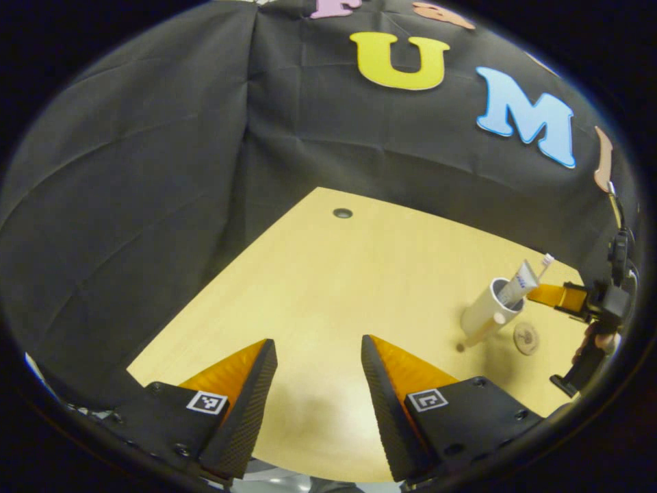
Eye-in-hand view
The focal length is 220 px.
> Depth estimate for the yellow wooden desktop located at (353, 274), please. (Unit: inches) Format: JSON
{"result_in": 17.3}
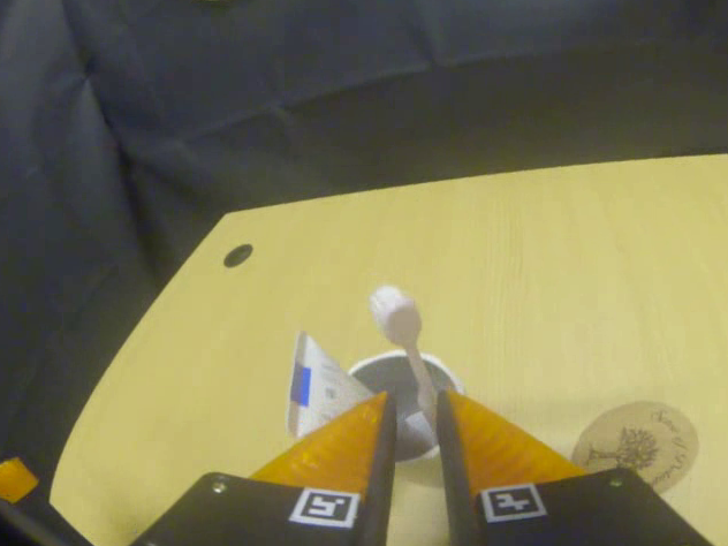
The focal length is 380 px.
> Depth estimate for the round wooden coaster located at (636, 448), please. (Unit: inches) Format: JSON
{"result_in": 6.4}
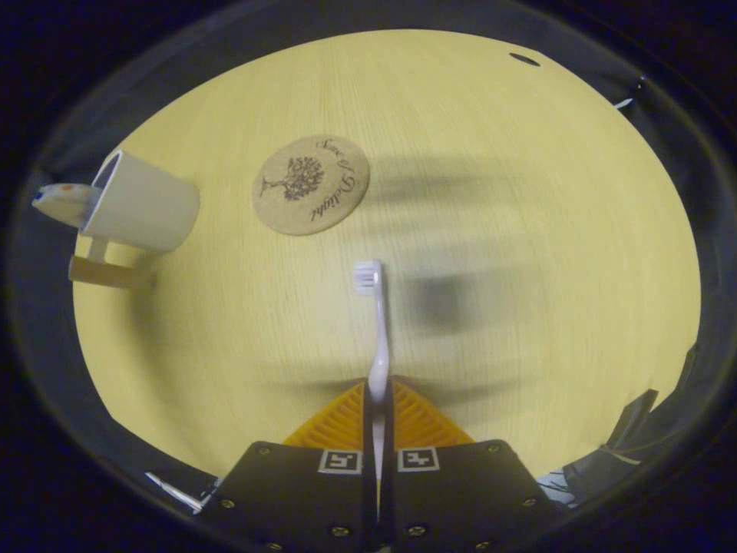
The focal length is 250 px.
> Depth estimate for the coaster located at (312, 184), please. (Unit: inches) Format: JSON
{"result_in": 6.8}
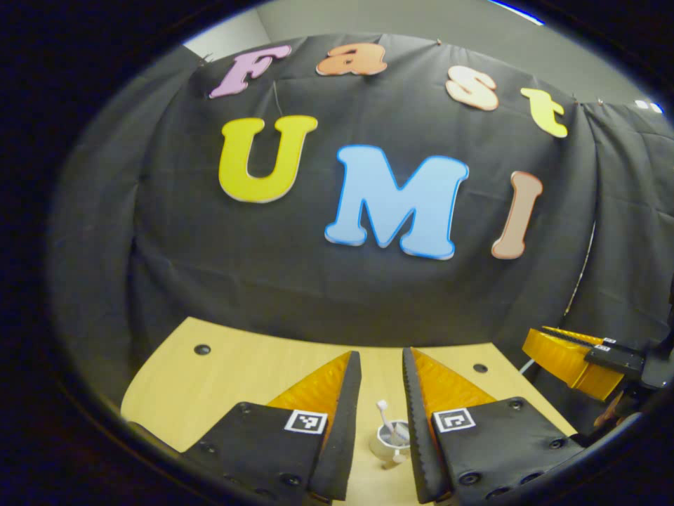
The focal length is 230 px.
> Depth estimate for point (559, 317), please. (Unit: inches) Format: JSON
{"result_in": 26.9}
